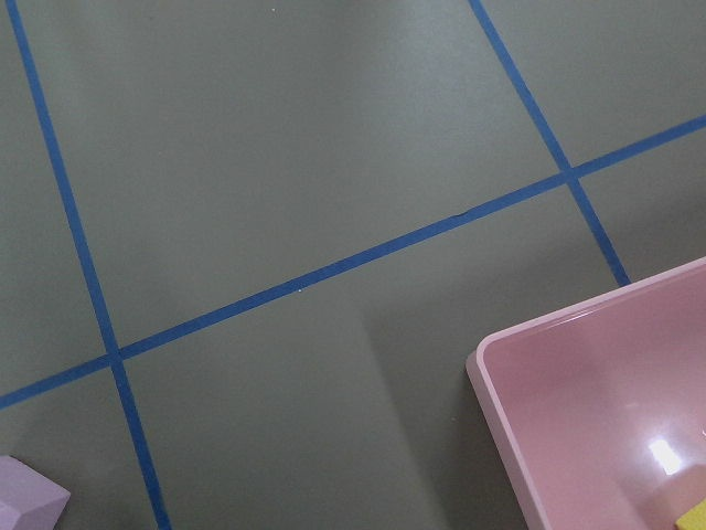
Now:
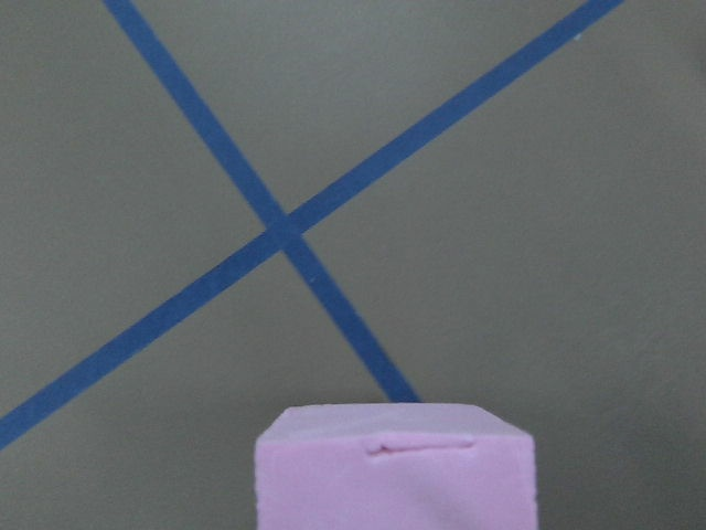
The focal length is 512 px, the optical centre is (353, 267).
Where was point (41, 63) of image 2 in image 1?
[55, 214]
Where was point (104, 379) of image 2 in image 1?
[44, 391]
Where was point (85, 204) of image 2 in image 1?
[57, 296]
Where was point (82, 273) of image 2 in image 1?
[47, 333]
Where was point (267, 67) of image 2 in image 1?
[167, 236]
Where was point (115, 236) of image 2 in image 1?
[67, 317]
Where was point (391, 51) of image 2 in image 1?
[237, 238]
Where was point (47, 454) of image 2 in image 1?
[10, 423]
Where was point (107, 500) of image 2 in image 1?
[31, 454]
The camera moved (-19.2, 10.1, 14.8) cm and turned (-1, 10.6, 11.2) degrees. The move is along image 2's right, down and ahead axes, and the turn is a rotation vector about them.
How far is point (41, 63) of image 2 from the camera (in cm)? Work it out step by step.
In image 1: (55, 214)
Lens distortion: small
Without the rotation = (55, 214) rotated by (1, -10.6, -11.2) degrees = (-95, 274)
Shift in y = 274 − 63 = 211 px
Pixels from centre = 274 − 267 = 7 px
Depth = (focal length × move down − pixels from centre × move ahead) / shift = (512 × 10.1 − 7 × 14.8) / 211 = (5171.2 − 103.6) / 211 = 5067.6 / 211 = 24.0 cm
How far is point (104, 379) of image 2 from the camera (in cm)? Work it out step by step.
In image 1: (44, 391)
Lens distortion: small
Without the rotation = (44, 391) rotated by (1, -10.6, -11.2) degrees = (-65, 474)
Shift in x = -65 − 104 = -169 px
Pixels from centre = -65 − 353 = -418 px
Depth = (focal length × move right − pixels from centre × move ahead) / shift = (512 × (-19.2) − (-418) × 14.8) / (-169) = (-9830.4 − (-6186.4)) / (-169) = -3644 / (-169) = 21.6 cm
